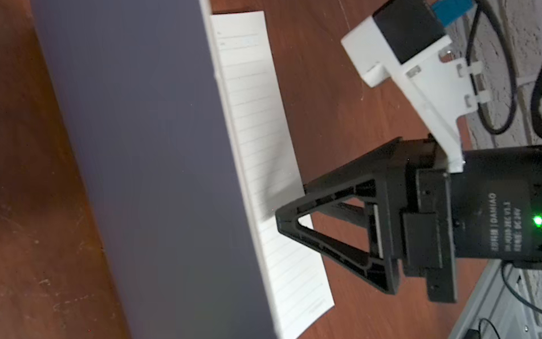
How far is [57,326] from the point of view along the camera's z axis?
0.170 meters

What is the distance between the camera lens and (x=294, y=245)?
0.277 meters

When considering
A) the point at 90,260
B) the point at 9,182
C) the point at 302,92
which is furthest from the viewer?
the point at 302,92

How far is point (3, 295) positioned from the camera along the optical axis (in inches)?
6.16

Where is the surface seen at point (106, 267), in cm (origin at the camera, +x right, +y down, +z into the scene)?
(-8.0, 4.5, 18.6)

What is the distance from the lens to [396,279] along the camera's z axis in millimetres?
200

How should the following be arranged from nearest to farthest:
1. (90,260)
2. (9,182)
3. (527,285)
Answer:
(9,182) < (90,260) < (527,285)

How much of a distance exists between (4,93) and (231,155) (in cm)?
15.2

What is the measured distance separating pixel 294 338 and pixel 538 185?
0.569 ft

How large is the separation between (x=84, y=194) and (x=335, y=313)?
0.683ft

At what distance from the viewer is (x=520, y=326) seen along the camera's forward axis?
0.595m

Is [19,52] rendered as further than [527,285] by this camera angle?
No

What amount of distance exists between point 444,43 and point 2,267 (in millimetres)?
219

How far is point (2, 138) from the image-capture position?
16.0 centimetres

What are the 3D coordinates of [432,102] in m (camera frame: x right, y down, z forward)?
(0.080, -0.031, 0.192)

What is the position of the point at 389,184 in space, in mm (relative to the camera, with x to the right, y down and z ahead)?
(59, 7, 194)

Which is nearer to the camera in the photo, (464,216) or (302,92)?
(464,216)

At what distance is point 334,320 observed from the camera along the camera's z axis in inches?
11.90

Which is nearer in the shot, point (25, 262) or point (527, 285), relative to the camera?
point (25, 262)

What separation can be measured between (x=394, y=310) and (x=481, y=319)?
0.199 metres

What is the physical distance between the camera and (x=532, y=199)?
18.5 cm

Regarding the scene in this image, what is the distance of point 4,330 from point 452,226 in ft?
0.661

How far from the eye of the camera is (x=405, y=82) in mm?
192
